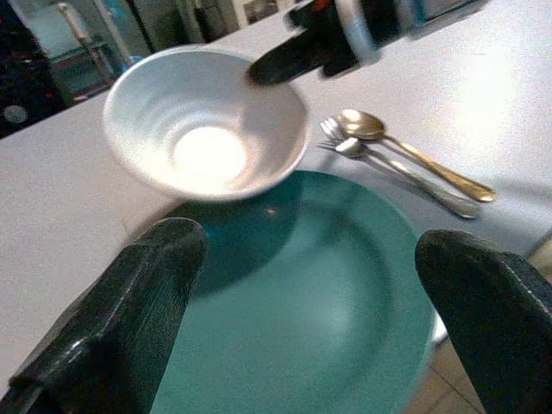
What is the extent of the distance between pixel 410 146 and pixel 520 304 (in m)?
0.29

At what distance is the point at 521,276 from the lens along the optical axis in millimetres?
67

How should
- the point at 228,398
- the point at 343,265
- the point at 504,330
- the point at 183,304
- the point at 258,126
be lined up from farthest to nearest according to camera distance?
1. the point at 258,126
2. the point at 343,265
3. the point at 228,398
4. the point at 183,304
5. the point at 504,330

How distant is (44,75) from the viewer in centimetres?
90.6

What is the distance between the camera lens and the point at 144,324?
65 mm

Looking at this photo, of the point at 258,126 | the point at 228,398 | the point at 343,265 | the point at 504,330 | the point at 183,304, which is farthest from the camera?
the point at 258,126

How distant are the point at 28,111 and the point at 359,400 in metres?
1.04

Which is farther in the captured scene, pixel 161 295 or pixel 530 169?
pixel 530 169

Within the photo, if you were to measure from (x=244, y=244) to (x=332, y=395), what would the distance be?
131 millimetres

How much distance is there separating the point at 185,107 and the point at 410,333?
0.825 feet

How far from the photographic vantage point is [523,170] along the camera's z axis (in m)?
0.29

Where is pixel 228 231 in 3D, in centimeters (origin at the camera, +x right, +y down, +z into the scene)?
(-4.2, 1.9, 29.1)

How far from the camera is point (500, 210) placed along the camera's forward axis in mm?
269

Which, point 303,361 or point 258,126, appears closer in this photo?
point 303,361

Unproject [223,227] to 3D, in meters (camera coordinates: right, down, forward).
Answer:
(-0.046, 0.016, 0.294)

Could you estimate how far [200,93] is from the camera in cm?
31.4

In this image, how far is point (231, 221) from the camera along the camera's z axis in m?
0.30

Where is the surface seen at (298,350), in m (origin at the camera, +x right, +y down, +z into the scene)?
(0.012, 0.085, 0.211)

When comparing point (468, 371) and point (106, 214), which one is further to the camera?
point (106, 214)

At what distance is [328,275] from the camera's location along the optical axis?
24.5cm

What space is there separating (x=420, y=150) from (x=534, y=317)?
29.5 cm

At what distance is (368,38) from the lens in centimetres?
22.2

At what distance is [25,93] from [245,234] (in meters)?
0.90
